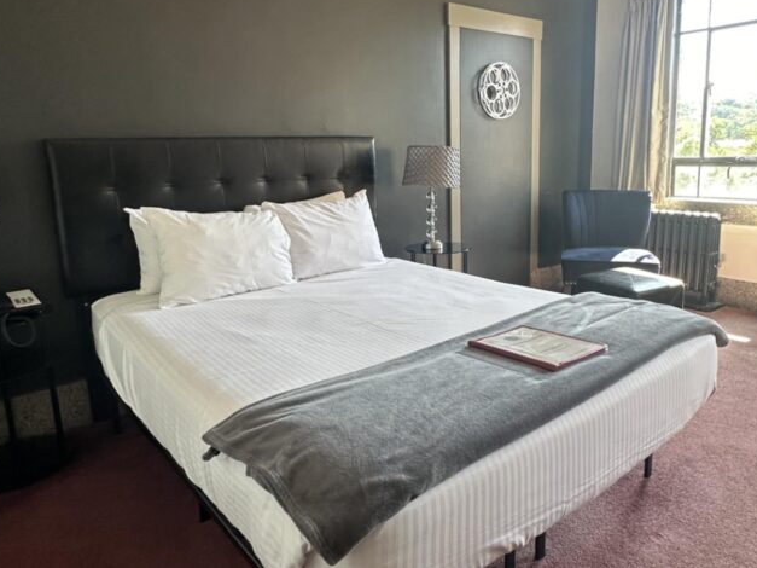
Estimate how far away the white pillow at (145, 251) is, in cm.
251.2
